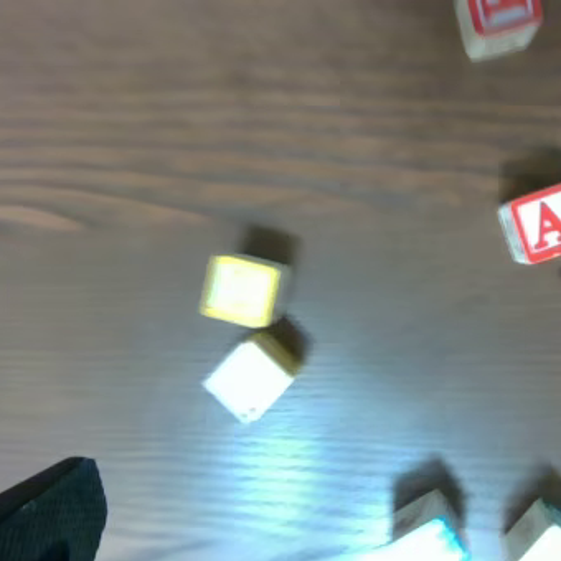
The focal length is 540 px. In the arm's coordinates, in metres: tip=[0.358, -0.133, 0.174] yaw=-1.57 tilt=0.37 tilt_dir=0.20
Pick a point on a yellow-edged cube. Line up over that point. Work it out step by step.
Yellow-edged cube: at (246, 279)
Where the gripper would land: (369, 329)
Gap right in the image ~ -0.059 m
Gap up in the image ~ 0.027 m
Image right, in the arm's axes = (cos(yaw), sin(yaw)) = (cos(-1.57), sin(-1.57)) = (0.001, -1.000)
Image up, in the arm's axes = (-sin(yaw), cos(yaw)) = (1.000, 0.001)
Move = gap right * image right + gap up * image up = -0.059 * (0.001, -1.000) + 0.027 * (1.000, 0.001) = (0.027, 0.059) m
New position = tip + move = (0.358, -0.133) + (0.027, 0.059) = (0.385, -0.074) m
Length of the move = sqrt(0.027**2 + 0.059**2) = 0.065 m
Already lined up (within 0.02 m)? 0.065 >= 0.02, so no
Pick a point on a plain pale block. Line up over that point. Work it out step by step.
Plain pale block: at (555, 560)
Where the gripper would land: (369, 329)
Gap right in the image ~ 0.091 m
Gap up in the image ~ -0.105 m
Image right, in the arm's axes = (cos(yaw), sin(yaw)) = (cos(-1.57), sin(-1.57)) = (0.001, -1.000)
Image up, in the arm's axes = (-sin(yaw), cos(yaw)) = (1.000, 0.001)
Move = gap right * image right + gap up * image up = 0.091 * (0.001, -1.000) + (-0.105) * (1.000, 0.001) = (-0.105, -0.091) m
New position = tip + move = (0.358, -0.133) + (-0.105, -0.091) = (0.253, -0.224) m
Length of the move = sqrt((-0.105)**2 + (-0.091)**2) = 0.139 m
Already lined up (within 0.02 m)? 0.139 >= 0.02, so no
